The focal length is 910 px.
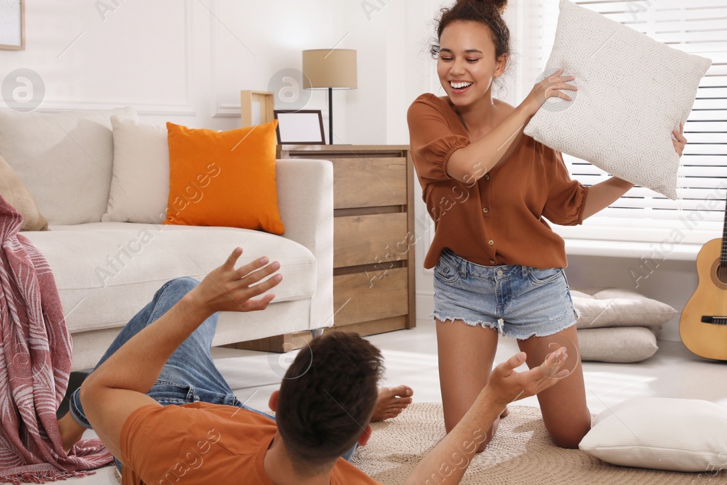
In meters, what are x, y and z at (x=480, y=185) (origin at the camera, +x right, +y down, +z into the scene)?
(0.28, -0.14, 2.17)

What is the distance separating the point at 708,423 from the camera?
2.00 meters

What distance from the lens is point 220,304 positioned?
4.10 feet

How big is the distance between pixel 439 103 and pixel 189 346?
0.86 meters

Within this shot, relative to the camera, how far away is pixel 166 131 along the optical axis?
3407mm

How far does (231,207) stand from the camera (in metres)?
3.18

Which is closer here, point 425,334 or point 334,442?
point 334,442

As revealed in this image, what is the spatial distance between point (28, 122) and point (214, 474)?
208 centimetres

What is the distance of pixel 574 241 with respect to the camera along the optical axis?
155 inches

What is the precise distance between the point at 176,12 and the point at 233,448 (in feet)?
9.22

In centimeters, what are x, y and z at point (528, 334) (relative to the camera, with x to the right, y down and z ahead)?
(40, 22, 218)

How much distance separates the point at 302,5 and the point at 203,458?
3373 millimetres

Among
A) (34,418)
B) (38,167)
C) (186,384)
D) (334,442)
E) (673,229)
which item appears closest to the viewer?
(334,442)

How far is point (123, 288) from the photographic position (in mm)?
2526

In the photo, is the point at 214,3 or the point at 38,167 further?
the point at 214,3

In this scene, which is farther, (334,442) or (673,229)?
(673,229)

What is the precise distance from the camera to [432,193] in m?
2.15

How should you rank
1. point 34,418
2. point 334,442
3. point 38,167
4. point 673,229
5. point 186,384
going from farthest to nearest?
point 673,229 → point 38,167 → point 34,418 → point 186,384 → point 334,442

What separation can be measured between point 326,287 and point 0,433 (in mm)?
1392

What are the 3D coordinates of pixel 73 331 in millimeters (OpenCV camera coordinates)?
(-755, 232, 2424)

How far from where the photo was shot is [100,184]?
10.7 feet

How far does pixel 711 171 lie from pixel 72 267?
2624mm

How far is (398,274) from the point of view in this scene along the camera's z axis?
4112mm
